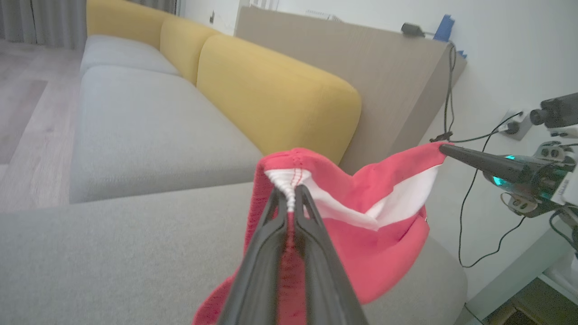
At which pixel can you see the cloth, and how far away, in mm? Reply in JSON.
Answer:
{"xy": [384, 217], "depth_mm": 200}

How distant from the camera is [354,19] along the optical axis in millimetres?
1190

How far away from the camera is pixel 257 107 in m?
0.945

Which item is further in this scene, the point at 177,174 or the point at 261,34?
the point at 261,34

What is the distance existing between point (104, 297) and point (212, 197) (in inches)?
10.37

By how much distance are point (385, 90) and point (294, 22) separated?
0.700m

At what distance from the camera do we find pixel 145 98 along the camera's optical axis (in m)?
0.893

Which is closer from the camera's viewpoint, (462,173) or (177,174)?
(177,174)

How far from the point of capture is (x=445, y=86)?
32.35 inches

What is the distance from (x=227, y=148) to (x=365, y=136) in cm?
55.8

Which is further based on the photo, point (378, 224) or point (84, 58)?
point (84, 58)

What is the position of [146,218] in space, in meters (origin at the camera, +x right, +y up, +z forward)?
(-0.259, -0.085, 0.399)

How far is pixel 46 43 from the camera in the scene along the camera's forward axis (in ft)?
7.426

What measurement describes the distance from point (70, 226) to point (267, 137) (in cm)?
66.1

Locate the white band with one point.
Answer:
(289,180)

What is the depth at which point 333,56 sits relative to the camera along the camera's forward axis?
3.321 ft

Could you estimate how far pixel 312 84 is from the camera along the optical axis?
0.751m

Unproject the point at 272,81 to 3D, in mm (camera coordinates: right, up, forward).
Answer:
(-65, 364, 875)

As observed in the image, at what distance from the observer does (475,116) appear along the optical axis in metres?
0.844
